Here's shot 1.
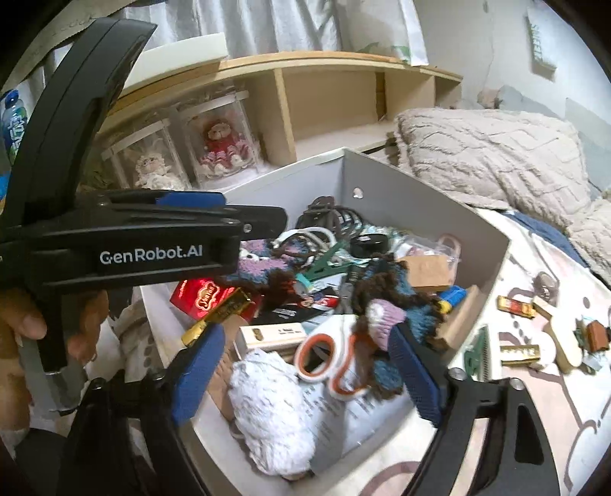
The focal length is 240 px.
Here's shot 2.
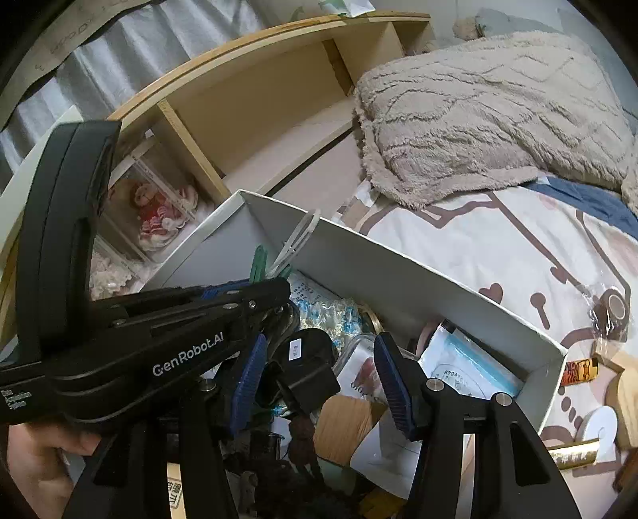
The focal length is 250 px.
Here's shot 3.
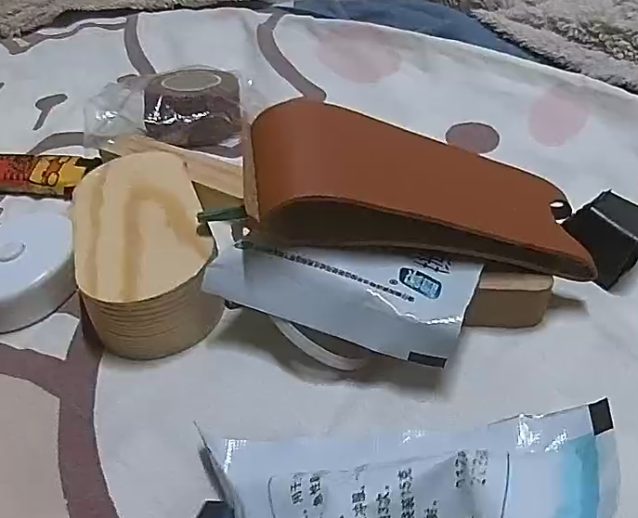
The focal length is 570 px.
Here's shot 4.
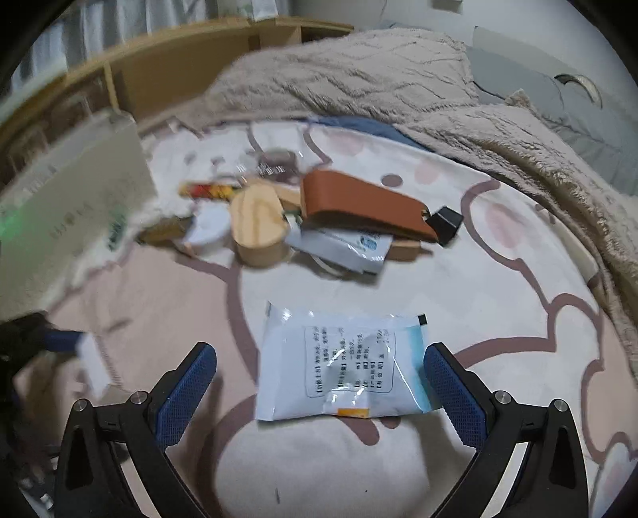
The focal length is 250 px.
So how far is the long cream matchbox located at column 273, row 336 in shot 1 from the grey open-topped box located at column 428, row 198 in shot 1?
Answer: approximately 9.0 inches
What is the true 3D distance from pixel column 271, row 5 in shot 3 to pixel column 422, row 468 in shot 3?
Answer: approximately 17.1 inches
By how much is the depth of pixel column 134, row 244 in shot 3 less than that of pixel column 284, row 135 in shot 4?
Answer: 6.9 inches
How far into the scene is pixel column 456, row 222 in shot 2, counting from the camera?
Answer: approximately 10.0 inches
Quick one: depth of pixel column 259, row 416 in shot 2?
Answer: approximately 5.8 inches
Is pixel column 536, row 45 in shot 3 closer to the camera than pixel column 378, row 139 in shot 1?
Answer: yep
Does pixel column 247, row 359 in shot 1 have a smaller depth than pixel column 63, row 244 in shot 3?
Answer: yep
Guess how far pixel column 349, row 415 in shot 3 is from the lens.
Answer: approximately 5.4 inches
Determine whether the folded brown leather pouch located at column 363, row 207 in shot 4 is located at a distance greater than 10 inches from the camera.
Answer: nope
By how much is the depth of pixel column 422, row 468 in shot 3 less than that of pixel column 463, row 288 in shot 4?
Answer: 2.3 inches
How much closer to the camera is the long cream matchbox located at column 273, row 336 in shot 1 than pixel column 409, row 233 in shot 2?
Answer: 3.5 inches
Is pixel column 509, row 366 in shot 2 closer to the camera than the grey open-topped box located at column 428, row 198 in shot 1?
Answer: yep
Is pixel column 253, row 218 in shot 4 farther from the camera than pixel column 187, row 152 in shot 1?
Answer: nope
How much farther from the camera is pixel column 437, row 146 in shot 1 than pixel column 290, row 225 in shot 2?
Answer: 8.3 inches
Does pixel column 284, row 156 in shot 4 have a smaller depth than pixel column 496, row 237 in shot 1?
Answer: nope
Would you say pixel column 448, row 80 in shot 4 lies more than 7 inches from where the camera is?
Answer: yep
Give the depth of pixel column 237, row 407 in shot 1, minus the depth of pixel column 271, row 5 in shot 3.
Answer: -12.9 inches
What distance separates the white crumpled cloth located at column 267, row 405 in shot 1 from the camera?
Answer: approximately 4.5 inches
